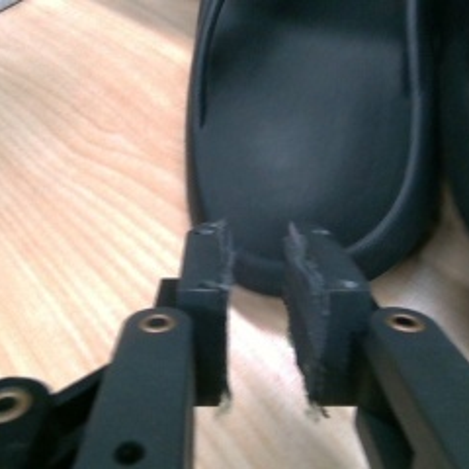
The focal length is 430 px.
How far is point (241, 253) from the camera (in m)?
0.13
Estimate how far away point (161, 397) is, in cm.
5.6
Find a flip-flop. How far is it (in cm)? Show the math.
Pixel: (309, 92)
Edges: (188, 147), (428, 147)
Apparent size = 428 - 188 = 240 px
Real size ≈ 8.3 cm
Distance from the camera = focal length × real size / apparent size = 430 × 8.3 / 240 = 14.9 cm
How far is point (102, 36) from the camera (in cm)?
28.4
